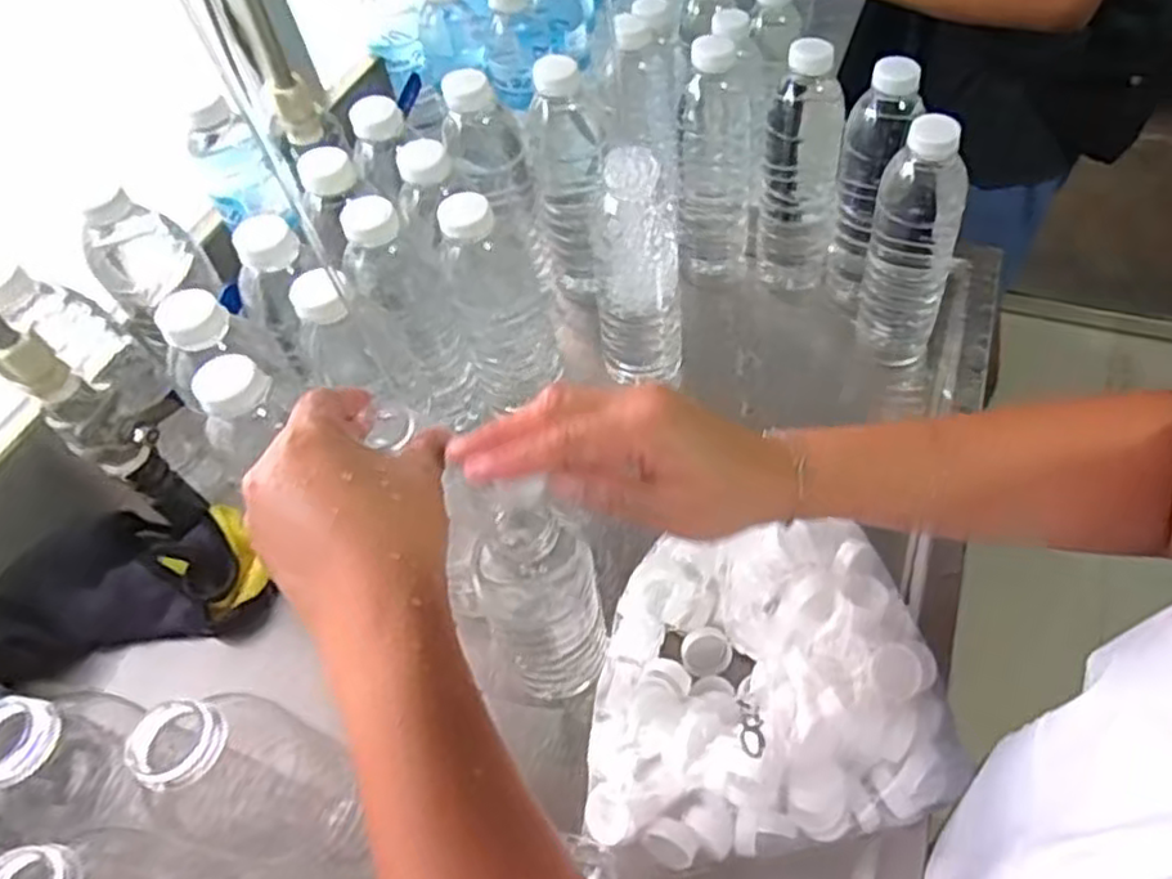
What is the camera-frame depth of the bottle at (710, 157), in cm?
65.6
